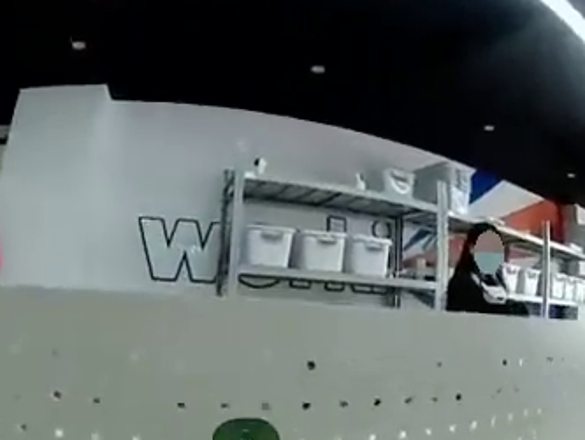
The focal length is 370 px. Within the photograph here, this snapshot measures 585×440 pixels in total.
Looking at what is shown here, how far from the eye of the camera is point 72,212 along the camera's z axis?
2.332 m

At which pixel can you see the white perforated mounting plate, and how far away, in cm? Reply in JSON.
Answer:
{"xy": [382, 414], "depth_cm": 22.3}

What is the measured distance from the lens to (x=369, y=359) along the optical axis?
22.6 centimetres

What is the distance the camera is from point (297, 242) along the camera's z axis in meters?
2.343

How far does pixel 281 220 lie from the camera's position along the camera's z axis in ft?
9.451

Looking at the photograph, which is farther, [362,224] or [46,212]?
[362,224]

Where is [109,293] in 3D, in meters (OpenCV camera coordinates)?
(-0.103, 0.038, 0.189)

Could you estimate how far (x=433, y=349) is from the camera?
0.793ft

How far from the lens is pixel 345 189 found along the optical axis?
2.481 m

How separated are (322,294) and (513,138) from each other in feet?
7.917

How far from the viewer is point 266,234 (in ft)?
7.259

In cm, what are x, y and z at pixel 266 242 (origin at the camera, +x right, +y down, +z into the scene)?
(-15.6, 13.0, 220.8)

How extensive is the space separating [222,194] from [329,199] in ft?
2.641

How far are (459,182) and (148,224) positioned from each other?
97.36 inches

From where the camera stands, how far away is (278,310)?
0.703ft

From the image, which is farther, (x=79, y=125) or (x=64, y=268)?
(x=79, y=125)

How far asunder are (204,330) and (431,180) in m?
2.933

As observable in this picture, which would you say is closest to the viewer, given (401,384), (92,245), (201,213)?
(401,384)
